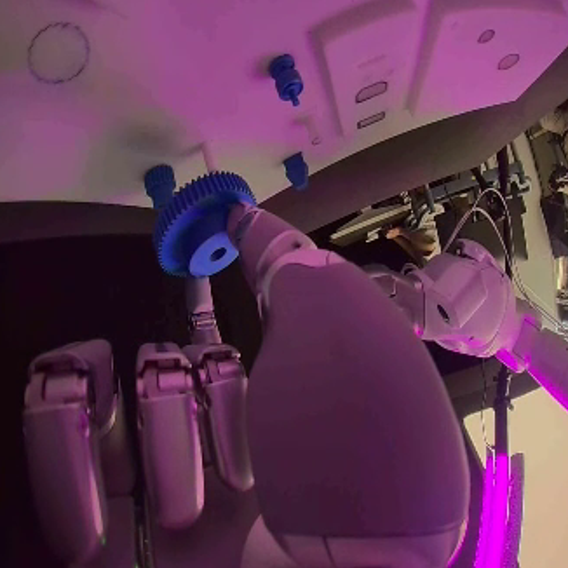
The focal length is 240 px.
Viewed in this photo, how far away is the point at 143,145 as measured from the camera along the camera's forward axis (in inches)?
4.64

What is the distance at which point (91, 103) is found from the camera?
0.241 feet

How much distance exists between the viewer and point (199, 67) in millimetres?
91

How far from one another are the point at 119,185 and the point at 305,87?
0.135 meters

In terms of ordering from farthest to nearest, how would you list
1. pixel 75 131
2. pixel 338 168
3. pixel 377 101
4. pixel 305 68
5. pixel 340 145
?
pixel 338 168 → pixel 340 145 → pixel 377 101 → pixel 305 68 → pixel 75 131

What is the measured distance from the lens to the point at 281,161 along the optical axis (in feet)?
0.707

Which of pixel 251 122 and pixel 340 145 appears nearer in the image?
pixel 251 122

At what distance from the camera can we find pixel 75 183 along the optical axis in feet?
0.351

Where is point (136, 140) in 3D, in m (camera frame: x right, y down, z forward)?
(-0.082, -0.069, 0.111)

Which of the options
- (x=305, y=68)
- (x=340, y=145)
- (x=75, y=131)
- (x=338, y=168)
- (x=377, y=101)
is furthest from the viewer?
(x=338, y=168)

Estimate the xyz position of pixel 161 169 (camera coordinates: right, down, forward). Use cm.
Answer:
(-8.2, -6.5, 14.2)

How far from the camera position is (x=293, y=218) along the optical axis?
0.454 metres

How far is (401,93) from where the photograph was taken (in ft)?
0.488

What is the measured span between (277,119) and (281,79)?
0.049 meters

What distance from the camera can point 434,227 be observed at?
1.324 meters

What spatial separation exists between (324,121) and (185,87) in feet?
0.378

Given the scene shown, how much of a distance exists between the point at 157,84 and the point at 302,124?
0.370ft

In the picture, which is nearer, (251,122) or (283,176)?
(251,122)

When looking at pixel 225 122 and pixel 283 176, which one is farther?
pixel 283 176

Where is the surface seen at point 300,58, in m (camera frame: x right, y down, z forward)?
(0.011, -0.098, 0.108)

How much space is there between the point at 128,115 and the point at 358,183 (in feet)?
1.146

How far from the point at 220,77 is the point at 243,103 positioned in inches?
1.03

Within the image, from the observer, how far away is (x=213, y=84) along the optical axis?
105 millimetres
